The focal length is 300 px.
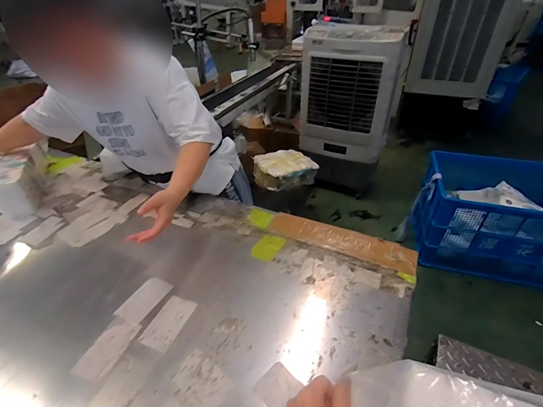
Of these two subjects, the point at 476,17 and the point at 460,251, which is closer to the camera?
the point at 460,251

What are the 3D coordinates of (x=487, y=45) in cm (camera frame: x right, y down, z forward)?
(151.9, -111.6, 214.3)

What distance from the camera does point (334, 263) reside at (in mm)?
812

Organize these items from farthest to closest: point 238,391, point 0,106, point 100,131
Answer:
point 0,106, point 100,131, point 238,391

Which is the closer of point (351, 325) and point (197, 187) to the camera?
point (351, 325)

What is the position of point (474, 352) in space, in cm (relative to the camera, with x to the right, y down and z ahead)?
(59.2, 43.6, 88.8)

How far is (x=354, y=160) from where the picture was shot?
204.9 centimetres

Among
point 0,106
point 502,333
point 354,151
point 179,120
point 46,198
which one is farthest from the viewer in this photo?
point 354,151

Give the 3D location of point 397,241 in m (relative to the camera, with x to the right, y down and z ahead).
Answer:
(0.771, 0.230, 1.859)

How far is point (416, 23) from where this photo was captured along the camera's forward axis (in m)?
2.35

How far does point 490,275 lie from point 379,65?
1252 mm

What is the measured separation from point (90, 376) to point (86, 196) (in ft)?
2.11

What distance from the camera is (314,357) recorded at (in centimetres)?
61.8

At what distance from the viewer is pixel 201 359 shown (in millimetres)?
620

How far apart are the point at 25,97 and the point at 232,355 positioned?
1833 millimetres

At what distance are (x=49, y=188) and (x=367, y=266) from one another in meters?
1.10

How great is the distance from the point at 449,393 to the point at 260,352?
0.34 meters

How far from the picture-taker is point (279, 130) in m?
2.58

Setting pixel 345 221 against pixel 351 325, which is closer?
pixel 351 325

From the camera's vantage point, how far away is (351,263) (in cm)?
81.1

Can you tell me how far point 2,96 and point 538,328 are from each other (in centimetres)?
276.1

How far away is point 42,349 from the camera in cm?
62.3

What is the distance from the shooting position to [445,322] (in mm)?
1351
